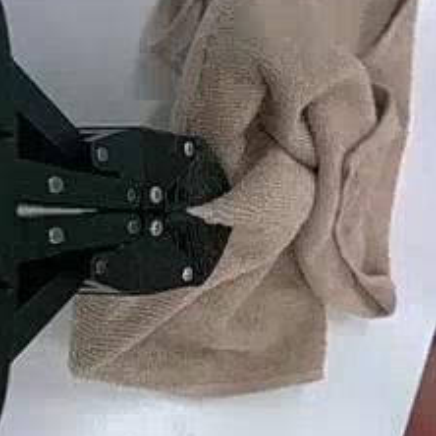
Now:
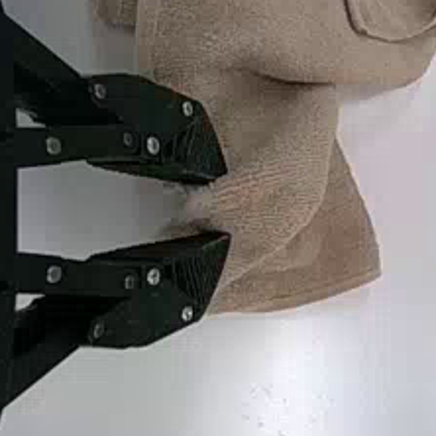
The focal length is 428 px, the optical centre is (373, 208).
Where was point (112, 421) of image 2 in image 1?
out of view
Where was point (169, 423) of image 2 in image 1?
out of view
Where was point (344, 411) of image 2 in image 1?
out of view
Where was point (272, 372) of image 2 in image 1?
out of view
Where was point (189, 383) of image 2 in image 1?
out of view
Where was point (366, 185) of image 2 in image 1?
out of view
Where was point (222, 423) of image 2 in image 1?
out of view
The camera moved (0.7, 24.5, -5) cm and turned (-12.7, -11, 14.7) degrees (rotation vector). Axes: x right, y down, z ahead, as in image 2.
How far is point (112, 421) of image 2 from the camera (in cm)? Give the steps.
In image 1: out of view, so can't triangulate
Depth ≈ 23.5 cm
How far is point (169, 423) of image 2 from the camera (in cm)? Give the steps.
In image 1: out of view, so can't triangulate
Depth ≈ 25.6 cm
